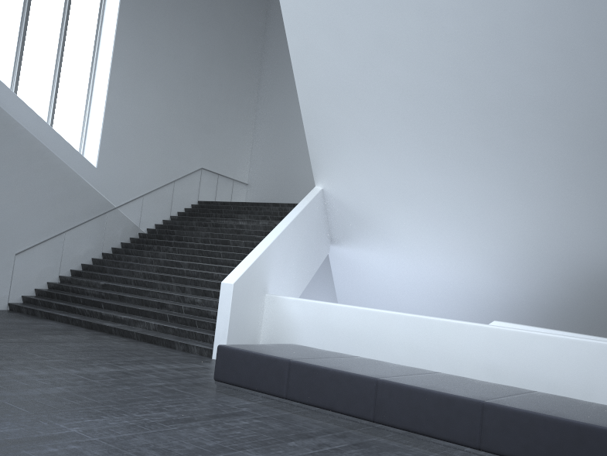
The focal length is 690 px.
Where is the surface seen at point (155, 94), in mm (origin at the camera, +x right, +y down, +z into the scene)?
(-4376, -3942, 20010)

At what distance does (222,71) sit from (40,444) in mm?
19449

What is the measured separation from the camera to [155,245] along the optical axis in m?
18.1

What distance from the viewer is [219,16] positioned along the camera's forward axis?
75.6 ft

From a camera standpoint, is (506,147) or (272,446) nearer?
(272,446)

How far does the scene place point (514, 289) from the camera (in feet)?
48.4

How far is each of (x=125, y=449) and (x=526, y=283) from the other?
1070 centimetres

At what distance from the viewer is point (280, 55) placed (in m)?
25.6

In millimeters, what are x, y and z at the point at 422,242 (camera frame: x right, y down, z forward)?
(2729, 333, 15794)

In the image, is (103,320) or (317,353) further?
(103,320)

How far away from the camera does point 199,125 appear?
22378 mm

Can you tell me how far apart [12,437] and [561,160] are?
9204mm

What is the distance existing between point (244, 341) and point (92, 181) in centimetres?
786

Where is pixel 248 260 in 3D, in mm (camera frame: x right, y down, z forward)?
(-987, 581, 12330)

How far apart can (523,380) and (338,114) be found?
683 cm

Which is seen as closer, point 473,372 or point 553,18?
point 553,18

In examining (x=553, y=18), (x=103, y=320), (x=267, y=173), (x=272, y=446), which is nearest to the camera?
(x=272, y=446)

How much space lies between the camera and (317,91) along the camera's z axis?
14.3 meters

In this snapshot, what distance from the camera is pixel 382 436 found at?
22.9 ft

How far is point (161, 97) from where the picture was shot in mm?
20308

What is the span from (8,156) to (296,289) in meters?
7.10

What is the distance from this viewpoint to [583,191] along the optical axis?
11496 millimetres

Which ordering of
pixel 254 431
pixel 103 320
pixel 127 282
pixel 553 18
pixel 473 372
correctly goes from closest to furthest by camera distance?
1. pixel 254 431
2. pixel 553 18
3. pixel 473 372
4. pixel 103 320
5. pixel 127 282
